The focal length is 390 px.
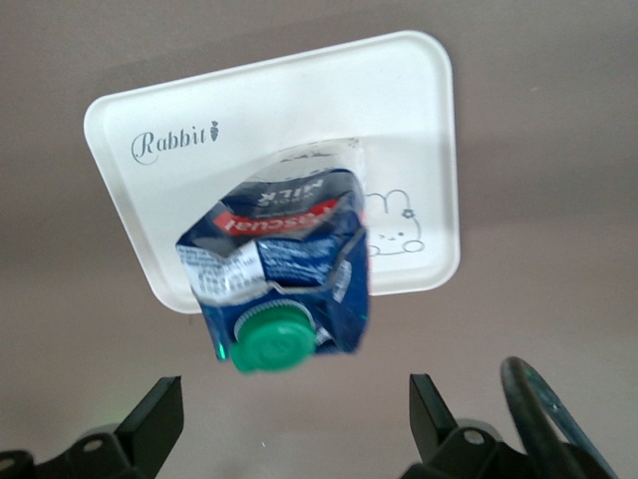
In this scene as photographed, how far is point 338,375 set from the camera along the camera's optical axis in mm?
437

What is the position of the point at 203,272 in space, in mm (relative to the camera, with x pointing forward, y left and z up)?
(143, 44, -12)

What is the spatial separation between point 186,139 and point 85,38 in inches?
4.24

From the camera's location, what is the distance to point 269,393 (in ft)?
1.512

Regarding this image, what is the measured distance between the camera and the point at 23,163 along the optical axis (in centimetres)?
35.9

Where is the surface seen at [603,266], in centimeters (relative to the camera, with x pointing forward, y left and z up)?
(34.5, -25.5, -2.3)

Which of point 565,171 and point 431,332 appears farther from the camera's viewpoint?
point 431,332

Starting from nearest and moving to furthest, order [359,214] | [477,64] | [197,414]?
1. [359,214]
2. [477,64]
3. [197,414]

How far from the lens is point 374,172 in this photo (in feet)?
1.068

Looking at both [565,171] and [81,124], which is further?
[81,124]

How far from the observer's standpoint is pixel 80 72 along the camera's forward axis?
31.8 centimetres

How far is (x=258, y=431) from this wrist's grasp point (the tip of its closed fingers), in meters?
0.385

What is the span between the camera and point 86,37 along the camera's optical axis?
305 mm

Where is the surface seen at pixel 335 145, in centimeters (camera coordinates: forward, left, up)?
(29.5, -1.1, 7.3)

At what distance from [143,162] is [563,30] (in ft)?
1.141

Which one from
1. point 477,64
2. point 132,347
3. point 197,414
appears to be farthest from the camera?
point 197,414

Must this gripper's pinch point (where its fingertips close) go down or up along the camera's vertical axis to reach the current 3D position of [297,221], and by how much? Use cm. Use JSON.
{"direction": "up", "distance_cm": 6.9}

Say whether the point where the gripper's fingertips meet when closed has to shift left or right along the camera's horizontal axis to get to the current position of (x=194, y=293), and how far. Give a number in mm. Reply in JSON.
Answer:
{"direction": "left", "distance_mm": 38}

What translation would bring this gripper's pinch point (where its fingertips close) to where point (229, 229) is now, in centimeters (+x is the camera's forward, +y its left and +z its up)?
(0.4, 2.9, 6.5)

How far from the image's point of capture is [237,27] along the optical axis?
29.1cm

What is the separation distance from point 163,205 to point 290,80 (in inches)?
6.47

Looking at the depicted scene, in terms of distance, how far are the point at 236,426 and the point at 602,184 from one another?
47.9 cm

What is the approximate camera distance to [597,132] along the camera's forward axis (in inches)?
11.69

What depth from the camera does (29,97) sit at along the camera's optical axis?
33.1 cm

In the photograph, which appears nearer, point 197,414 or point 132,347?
point 132,347

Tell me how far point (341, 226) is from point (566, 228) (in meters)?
0.274

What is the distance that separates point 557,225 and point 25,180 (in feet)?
1.616
